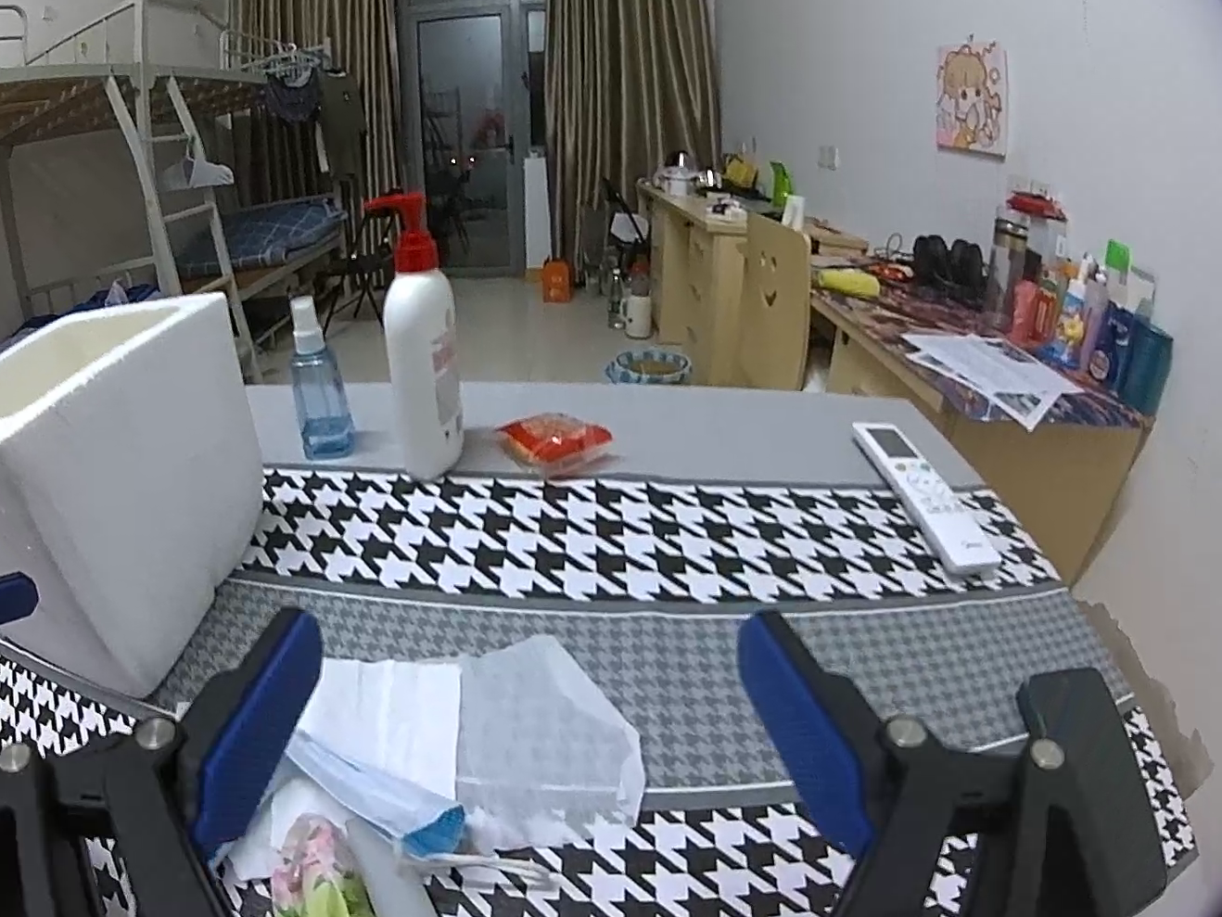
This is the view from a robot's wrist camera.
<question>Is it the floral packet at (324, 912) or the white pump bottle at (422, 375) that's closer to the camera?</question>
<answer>floral packet</answer>
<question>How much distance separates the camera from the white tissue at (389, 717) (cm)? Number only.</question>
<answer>23.8</answer>
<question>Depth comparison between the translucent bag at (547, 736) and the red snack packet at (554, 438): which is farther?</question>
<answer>red snack packet</answer>
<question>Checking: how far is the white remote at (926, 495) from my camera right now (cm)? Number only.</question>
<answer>34.1</answer>
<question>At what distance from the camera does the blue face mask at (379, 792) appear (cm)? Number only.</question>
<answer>16.8</answer>
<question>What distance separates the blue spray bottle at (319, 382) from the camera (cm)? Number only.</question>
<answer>41.4</answer>
